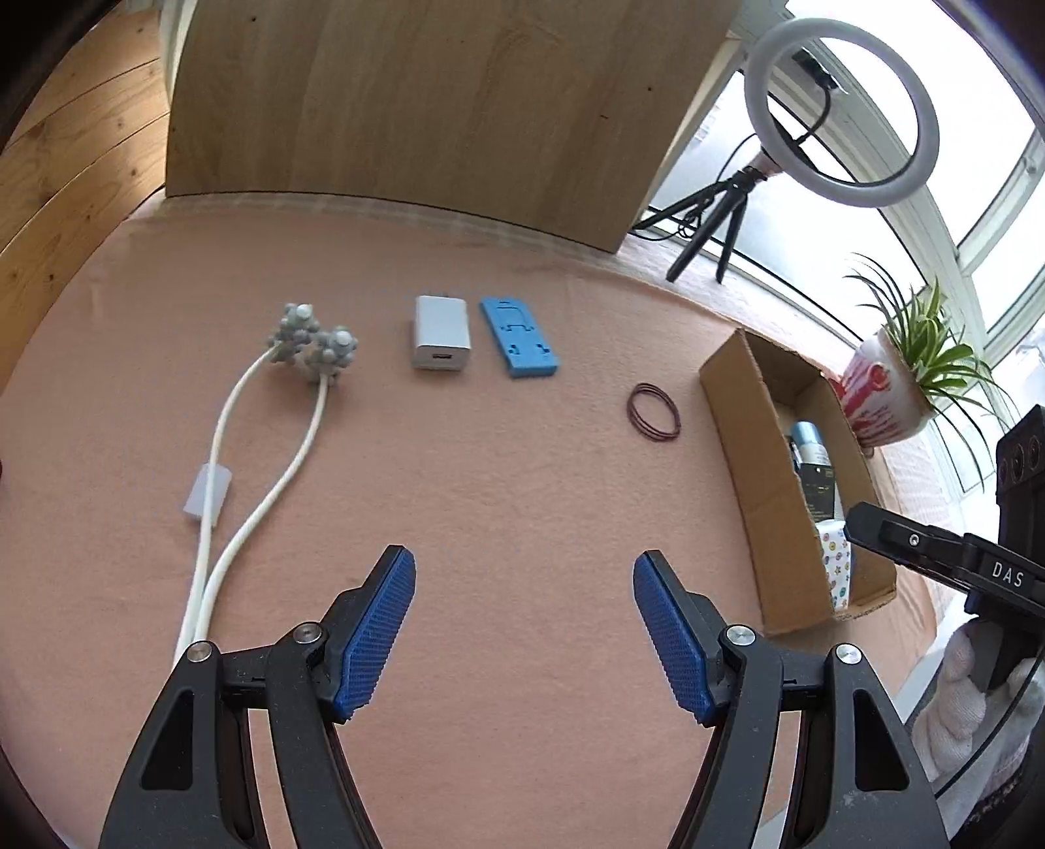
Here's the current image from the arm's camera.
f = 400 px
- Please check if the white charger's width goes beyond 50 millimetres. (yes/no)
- no
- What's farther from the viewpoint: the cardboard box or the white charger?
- the cardboard box
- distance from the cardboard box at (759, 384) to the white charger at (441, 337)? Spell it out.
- two hundred thirty-seven millimetres
